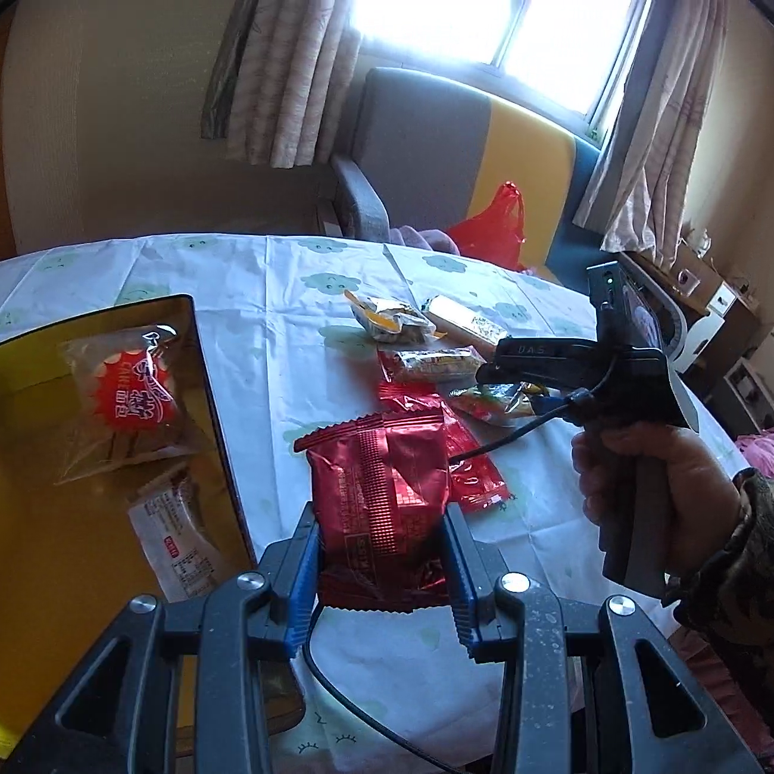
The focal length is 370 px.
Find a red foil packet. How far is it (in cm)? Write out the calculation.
Position in the image: (378, 468)
Endpoints: (317, 521), (445, 507)
Apparent span = sqrt((445 - 317)^2 + (521 - 507)^2) = 129 px
Real span ≈ 3.9 cm
Depth = focal length * real span / apparent span = 370 * 3.9 / 129 = 11.2 cm
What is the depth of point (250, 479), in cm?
21.9
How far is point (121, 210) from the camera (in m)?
0.976
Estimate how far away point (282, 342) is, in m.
0.309
